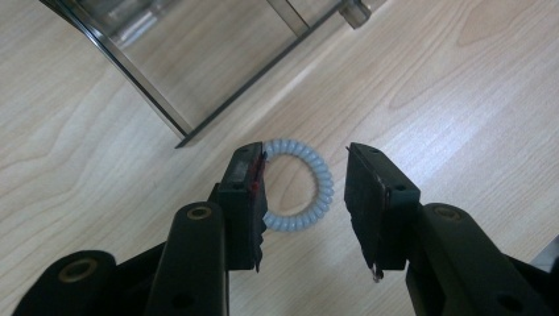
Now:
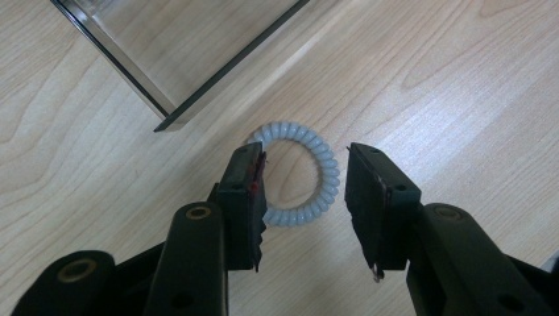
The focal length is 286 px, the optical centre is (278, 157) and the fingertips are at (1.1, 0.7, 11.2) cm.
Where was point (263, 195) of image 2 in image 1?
[265, 203]
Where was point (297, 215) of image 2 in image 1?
[295, 221]
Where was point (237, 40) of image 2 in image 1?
[244, 68]
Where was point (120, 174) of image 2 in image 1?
[140, 184]
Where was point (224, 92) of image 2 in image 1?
[233, 113]
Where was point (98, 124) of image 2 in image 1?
[122, 141]
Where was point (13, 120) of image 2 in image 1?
[51, 138]
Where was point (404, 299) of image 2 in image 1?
[394, 299]
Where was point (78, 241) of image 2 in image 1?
[102, 244]
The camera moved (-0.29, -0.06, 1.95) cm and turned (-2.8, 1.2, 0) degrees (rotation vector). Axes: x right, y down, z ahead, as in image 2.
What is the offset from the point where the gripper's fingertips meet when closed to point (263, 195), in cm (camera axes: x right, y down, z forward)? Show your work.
Same point in image 1: (265, 203)
Lens distortion: small
With the camera's turn undone = (265, 203) rotated by (2.8, -1.2, 0) degrees = (259, 189)
Shift in y = 189 - 195 = -6 px, too small to triangulate
Estimated depth ≈ 10.0 cm
Right of the camera = (x - centre x) × depth / focal length = (263 - 278) × 10.0 / 286 = -0.5 cm
Down from the camera = (y - centre y) × depth / focal length = (195 - 157) × 10.0 / 286 = 1.3 cm
From the fingertips = (right, down, depth) - fingertips = (-0.5, 1.3, 10.0) - (1.1, 0.7, 11.2) = (-1.6, 0.6, -1.2) cm
Is that point where the fingertips would close? yes
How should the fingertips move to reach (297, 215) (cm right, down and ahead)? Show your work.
Same point in image 1: (295, 221)
Lens distortion: small
With the camera's turn undone = (295, 221) rotated by (2.8, -1.2, 0) degrees = (289, 206)
Shift in y = 206 - 215 = -9 px, too small to triangulate
Estimated depth ≈ 14.7 cm
Right of the camera = (x - centre x) × depth / focal length = (297 - 278) × 14.7 / 286 = 1.0 cm
Down from the camera = (y - centre y) × depth / focal length = (215 - 157) × 14.7 / 286 = 3.0 cm
From the fingertips = (right, down, depth) - fingertips = (1.0, 3.0, 14.7) - (1.1, 0.7, 11.2) = (-0.1, 2.3, 3.5) cm
Is that point where the fingertips would close? no
